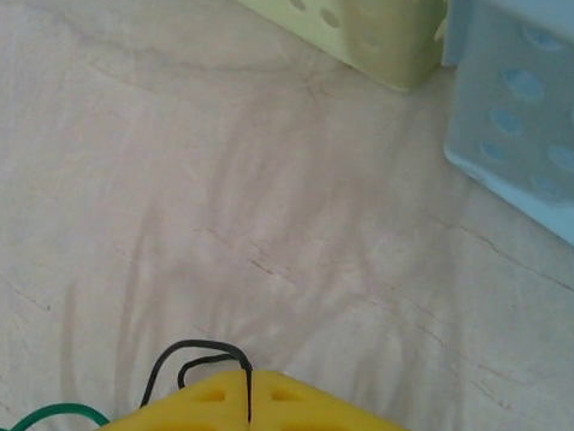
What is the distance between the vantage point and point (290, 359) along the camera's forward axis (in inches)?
5.48

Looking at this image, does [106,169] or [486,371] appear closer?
[486,371]

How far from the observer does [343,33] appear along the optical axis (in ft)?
0.50

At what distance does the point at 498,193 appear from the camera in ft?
0.46

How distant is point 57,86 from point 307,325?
0.15 meters

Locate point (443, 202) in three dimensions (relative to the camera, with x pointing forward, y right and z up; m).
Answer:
(0.149, 0.047, 0.004)

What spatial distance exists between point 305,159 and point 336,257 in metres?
0.04

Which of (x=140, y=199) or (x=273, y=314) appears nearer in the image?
(x=273, y=314)

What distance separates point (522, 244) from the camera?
14.0 cm

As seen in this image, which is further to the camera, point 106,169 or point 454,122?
point 106,169

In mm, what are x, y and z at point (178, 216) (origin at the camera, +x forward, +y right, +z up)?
(163, -38, 0)

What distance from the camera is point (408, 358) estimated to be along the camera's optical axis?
0.13 m

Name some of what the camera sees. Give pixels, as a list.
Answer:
- green cable (33, 421)
- black cable (194, 343)

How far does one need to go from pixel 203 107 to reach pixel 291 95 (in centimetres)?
3.4

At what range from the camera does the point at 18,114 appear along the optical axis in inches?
7.64

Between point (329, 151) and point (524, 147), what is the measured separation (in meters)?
0.06

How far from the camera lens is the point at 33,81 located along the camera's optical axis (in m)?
0.20

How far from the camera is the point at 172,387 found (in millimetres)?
142
